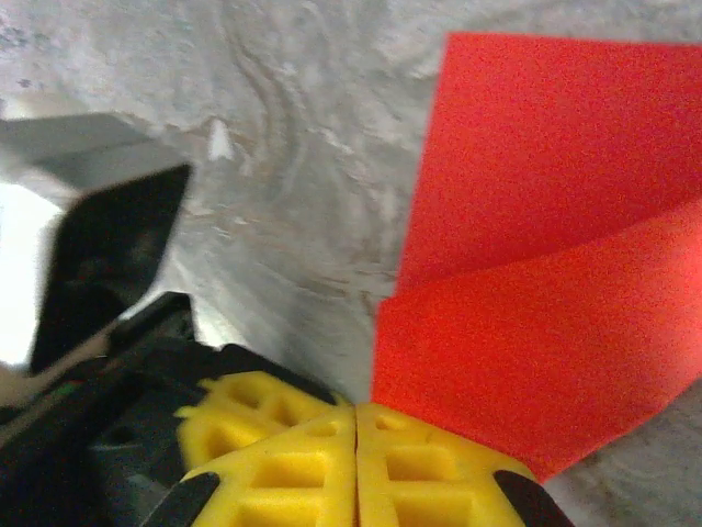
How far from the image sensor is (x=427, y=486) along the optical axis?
6.0 centimetres

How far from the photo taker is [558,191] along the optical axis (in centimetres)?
7.9

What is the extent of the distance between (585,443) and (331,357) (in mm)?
81

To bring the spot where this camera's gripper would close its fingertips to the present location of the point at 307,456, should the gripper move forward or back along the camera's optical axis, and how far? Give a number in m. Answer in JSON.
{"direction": "back", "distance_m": 0.022}

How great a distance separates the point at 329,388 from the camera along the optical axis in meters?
0.144

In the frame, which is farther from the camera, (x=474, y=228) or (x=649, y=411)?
(x=474, y=228)

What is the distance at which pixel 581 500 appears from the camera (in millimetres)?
84

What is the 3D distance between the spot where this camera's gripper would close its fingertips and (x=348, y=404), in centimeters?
4.1

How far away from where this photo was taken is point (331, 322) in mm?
139

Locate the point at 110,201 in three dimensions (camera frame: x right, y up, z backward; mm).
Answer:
(-43, 11, -76)

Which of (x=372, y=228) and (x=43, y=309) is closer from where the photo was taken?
(x=43, y=309)

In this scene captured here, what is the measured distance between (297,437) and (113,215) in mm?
53

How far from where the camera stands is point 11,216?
6.9 centimetres

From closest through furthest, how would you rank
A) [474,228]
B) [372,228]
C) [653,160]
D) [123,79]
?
1. [653,160]
2. [474,228]
3. [372,228]
4. [123,79]

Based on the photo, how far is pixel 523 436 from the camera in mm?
78

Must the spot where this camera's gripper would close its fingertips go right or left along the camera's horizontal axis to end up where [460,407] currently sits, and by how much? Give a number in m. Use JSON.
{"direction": "right", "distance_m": 0.020}

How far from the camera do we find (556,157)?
79mm

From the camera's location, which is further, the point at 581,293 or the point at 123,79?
the point at 123,79

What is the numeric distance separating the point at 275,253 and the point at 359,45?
77mm

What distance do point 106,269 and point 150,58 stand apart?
0.203 meters

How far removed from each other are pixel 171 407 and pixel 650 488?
103 mm

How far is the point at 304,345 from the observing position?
0.499ft

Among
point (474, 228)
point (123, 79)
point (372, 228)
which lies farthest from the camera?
point (123, 79)

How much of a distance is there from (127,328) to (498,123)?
12.2 centimetres

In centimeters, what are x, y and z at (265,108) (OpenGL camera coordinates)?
(-3.2, 5.7, -15.7)

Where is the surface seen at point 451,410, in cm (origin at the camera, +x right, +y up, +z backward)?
(2.0, -2.9, -8.5)

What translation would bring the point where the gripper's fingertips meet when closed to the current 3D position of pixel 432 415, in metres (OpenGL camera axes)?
(0.015, 0.005, 0.006)
